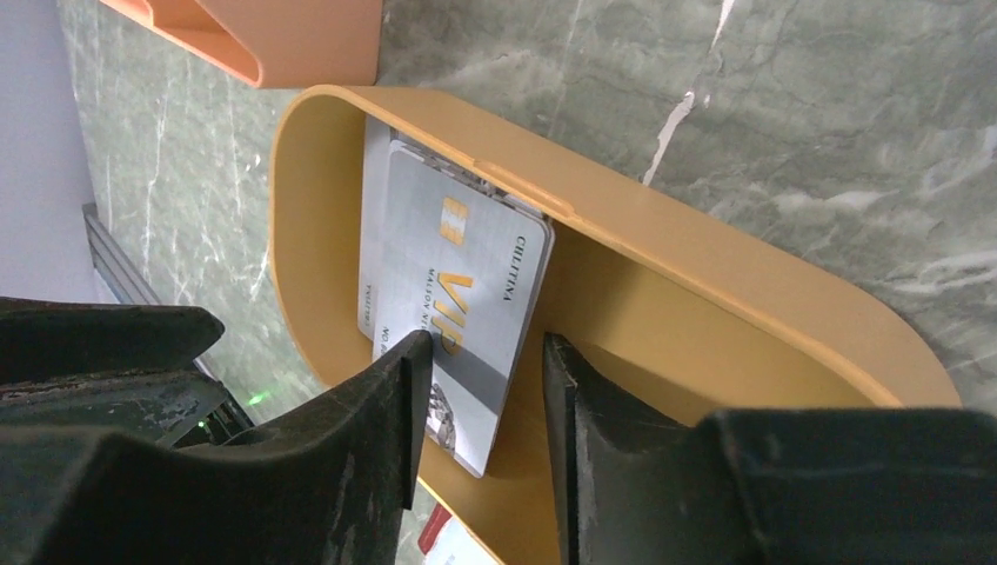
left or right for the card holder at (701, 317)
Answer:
Right for the card holder at (701, 317).
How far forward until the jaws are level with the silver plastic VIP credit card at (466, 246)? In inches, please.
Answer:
Roughly 0.3 inches ahead of the tips.
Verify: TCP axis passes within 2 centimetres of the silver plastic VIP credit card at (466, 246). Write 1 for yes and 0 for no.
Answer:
0
